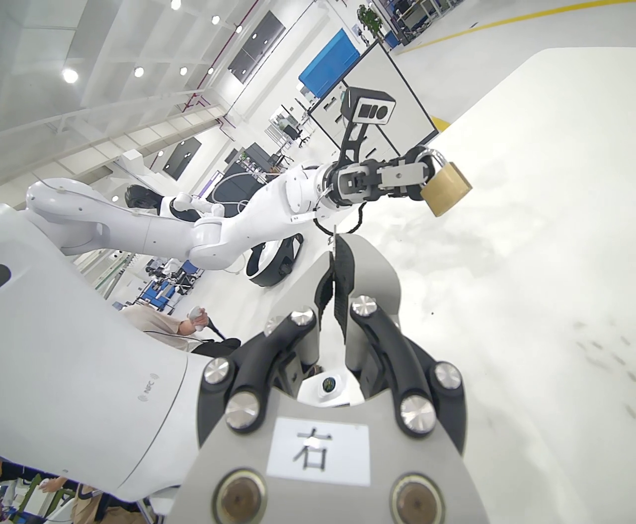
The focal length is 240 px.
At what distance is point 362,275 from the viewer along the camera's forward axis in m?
0.10

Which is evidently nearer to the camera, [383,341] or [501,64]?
[383,341]

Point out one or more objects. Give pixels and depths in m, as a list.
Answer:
- brass padlock (447, 187): 0.223 m

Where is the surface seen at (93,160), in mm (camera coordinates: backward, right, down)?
(-3728, -4020, -1559)

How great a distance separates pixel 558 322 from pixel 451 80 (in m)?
3.54

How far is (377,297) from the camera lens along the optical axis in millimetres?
97

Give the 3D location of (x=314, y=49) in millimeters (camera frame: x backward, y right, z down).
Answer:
(-5453, -292, -4782)

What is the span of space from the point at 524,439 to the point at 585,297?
12.8 centimetres

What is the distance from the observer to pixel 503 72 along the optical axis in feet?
6.64

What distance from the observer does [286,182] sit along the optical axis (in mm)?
420

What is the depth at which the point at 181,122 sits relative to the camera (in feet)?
17.87

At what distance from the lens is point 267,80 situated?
5.75 meters

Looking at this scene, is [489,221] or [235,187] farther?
[235,187]

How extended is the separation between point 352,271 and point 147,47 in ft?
18.96

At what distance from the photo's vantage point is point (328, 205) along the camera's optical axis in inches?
15.18

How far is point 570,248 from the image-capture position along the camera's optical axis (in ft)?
0.73

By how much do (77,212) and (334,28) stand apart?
708.5 centimetres

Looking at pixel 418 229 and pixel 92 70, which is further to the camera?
pixel 92 70
